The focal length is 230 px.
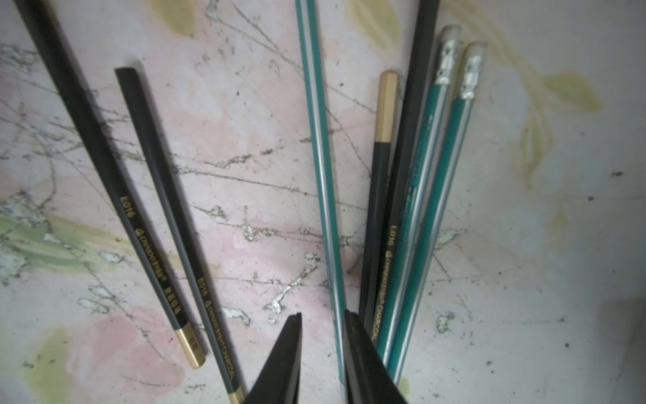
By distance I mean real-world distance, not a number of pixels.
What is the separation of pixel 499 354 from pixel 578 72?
0.435ft

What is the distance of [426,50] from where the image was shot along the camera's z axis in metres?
0.086

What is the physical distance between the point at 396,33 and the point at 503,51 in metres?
0.044

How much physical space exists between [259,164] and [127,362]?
13.1 cm

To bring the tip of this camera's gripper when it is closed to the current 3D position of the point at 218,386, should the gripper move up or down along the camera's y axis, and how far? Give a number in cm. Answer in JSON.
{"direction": "down", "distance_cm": 5.1}

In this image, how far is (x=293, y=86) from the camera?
3.65 inches

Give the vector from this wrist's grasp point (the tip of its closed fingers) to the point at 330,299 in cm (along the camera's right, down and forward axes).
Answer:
(0.5, -0.2, 2.1)

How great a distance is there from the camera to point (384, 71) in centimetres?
9.2

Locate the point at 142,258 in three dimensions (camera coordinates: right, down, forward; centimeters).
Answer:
(-8.1, 2.6, 10.4)

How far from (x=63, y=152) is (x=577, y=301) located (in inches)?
10.12

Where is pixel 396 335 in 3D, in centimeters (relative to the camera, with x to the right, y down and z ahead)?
(3.9, 6.6, 11.7)

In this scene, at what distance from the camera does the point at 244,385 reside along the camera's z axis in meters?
0.130

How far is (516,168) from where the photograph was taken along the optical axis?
0.101 metres

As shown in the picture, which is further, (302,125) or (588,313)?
(588,313)

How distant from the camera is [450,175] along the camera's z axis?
0.096 meters

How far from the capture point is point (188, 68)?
91 millimetres

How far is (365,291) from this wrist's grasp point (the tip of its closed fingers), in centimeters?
2.7

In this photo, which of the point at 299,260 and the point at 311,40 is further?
the point at 299,260

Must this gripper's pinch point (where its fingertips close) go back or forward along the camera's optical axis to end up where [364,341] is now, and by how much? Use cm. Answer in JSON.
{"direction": "back", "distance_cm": 2.0}

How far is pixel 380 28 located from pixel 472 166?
67mm

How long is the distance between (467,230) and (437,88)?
0.206 ft

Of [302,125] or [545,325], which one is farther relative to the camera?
[545,325]

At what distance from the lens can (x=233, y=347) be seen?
0.123m

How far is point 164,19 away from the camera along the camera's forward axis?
87mm

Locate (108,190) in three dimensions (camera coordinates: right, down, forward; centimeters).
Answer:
(-9.0, -0.3, 9.6)
